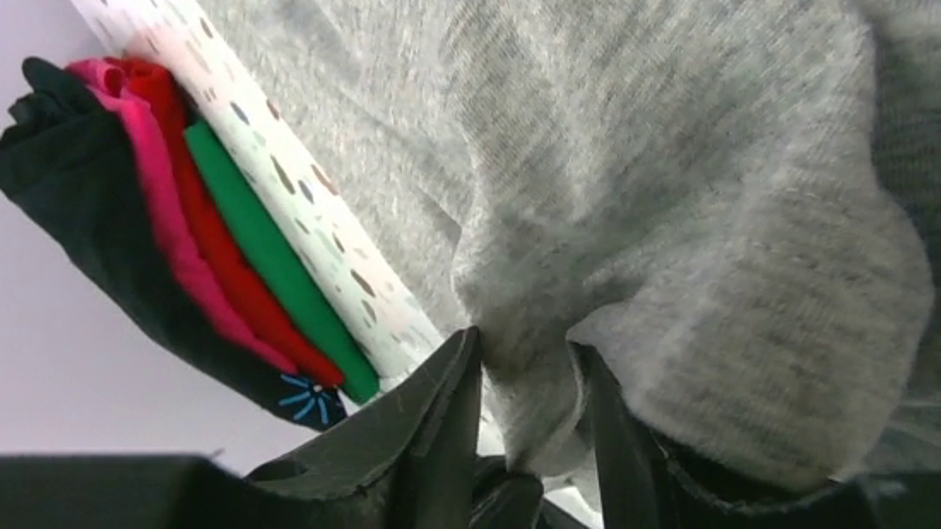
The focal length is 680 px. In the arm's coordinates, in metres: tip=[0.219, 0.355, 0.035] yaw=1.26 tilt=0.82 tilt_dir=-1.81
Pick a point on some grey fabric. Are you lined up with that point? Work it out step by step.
Grey fabric: pixel (664, 101)
Spot straight below the gripper: (534, 346)
Gap right in the picture ≈ 0.017 m
Gap up in the picture ≈ 0.075 m
Picture right, in the arm's axes = (cos(yaw), sin(yaw)) = (cos(1.26), sin(1.26)) = (0.306, 0.952)
Picture up, in the arm's axes = (-sin(yaw), cos(yaw)) = (-0.952, 0.306)
Move = gap right * picture right + gap up * picture up = 0.017 * (0.306, 0.952) + 0.075 * (-0.952, 0.306) = (-0.066, 0.039) m
New position = tip + move = (0.219, 0.355) + (-0.066, 0.039) = (0.153, 0.394) m
Distance to move = sqrt((-0.066)^2 + 0.039^2) = 0.077 m
Lined up (within 0.02 m)? 0.077 >= 0.02, so no
